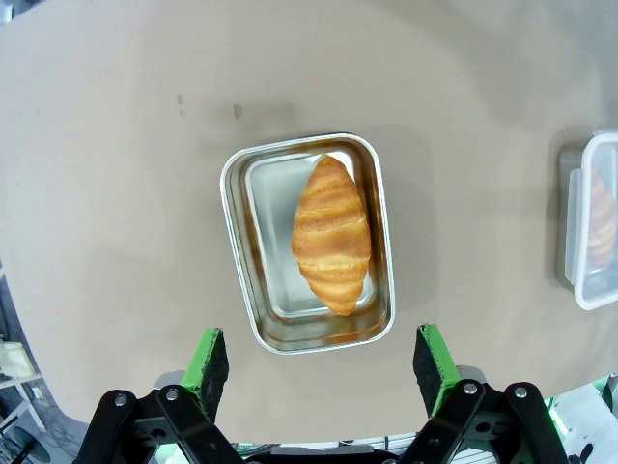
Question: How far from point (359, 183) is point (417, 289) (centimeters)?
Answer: 12.8

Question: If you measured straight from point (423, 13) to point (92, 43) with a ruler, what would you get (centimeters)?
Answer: 34.2

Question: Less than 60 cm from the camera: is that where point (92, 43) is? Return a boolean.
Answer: true

